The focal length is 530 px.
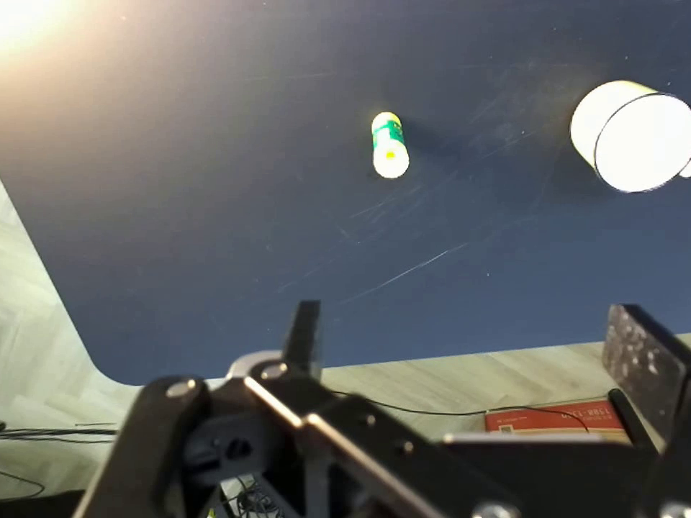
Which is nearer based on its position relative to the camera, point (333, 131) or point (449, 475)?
point (449, 475)

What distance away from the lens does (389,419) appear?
0.092m

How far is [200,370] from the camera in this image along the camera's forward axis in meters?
0.752

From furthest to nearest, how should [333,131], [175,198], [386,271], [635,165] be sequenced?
[386,271] > [175,198] > [333,131] > [635,165]

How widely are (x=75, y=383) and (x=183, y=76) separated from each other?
1.585 m

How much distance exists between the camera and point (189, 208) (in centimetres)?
62.8

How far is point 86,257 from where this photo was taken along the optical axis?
665mm

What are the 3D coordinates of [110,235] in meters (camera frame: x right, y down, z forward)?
(-0.282, -0.028, 0.649)

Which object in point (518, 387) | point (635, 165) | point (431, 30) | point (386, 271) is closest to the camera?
point (635, 165)

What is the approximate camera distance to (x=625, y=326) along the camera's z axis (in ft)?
0.477

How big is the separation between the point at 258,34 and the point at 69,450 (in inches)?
76.99

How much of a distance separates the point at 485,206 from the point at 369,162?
0.146 m

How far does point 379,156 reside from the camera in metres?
0.468

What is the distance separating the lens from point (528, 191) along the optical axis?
0.600m

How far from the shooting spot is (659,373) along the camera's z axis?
128mm

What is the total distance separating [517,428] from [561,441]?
173.5cm

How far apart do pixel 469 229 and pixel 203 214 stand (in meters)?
0.317

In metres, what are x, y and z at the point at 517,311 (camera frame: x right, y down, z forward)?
(0.227, 0.069, 0.686)

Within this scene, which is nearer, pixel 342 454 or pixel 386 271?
pixel 342 454

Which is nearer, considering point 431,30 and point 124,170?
point 431,30

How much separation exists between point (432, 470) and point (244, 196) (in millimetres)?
564

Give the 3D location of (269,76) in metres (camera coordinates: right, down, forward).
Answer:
(-0.078, -0.188, 0.550)

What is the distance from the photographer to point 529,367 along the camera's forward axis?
1681 millimetres
